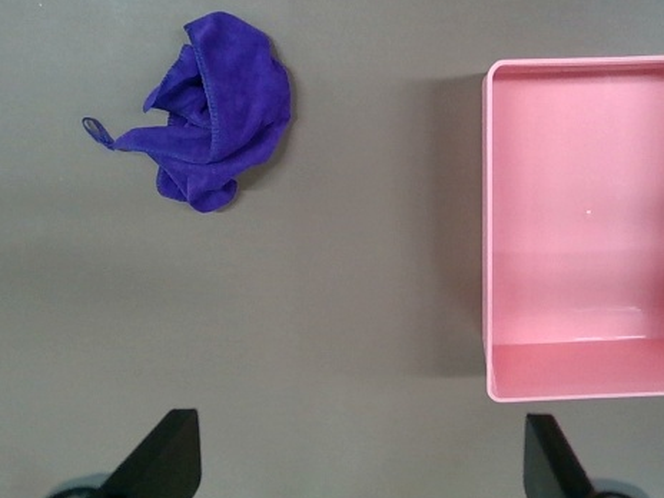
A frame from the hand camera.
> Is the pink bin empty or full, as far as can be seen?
It looks empty
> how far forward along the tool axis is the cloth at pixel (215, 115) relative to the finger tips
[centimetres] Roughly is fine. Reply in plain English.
36 centimetres more.
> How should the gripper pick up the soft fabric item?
Pinch a raised fold of the fabric and lift it straight up.
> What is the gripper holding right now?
Nothing
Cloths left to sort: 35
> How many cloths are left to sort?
35 cloths
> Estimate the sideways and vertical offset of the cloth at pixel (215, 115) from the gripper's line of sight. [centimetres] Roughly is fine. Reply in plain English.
16 centimetres to the left and 12 centimetres up.
